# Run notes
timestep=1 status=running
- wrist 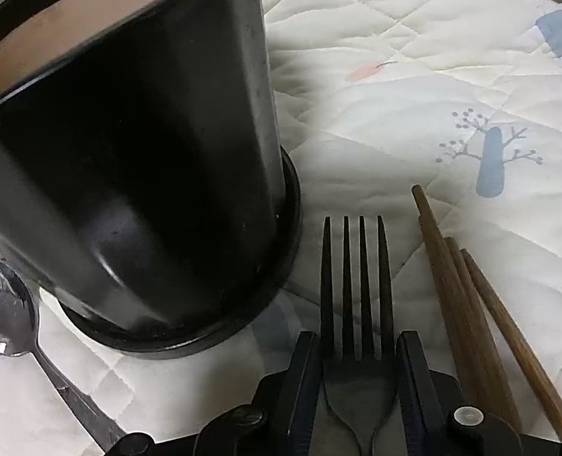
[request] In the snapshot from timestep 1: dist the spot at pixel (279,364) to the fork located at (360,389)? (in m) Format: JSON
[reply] {"answer_m": 0.029}
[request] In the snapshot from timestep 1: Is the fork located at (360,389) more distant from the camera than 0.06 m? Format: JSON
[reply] {"answer": true}
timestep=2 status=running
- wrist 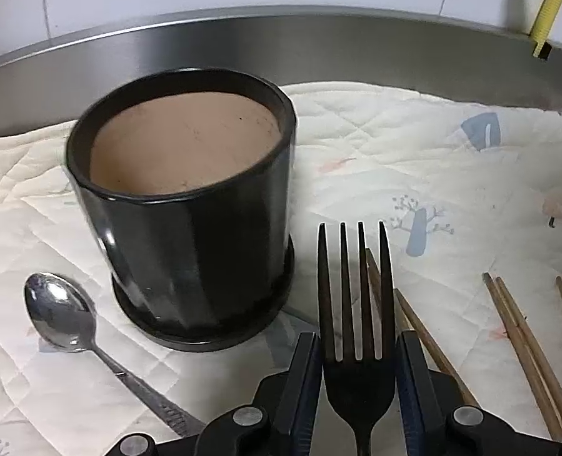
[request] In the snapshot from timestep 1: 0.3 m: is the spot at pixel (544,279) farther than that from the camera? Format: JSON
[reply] {"answer": false}
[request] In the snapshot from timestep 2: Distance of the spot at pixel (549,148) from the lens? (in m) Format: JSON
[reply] {"answer_m": 0.334}
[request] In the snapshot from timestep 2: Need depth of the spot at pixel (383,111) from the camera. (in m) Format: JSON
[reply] {"answer_m": 0.306}
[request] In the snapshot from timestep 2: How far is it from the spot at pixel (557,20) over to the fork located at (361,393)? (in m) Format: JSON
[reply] {"answer_m": 0.440}
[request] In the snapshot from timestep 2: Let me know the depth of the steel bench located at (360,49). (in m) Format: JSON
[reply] {"answer_m": 0.283}
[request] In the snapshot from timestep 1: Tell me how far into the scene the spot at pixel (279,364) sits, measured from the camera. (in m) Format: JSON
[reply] {"answer_m": 0.128}
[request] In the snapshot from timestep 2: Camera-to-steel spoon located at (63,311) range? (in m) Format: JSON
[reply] {"answer_m": 0.204}
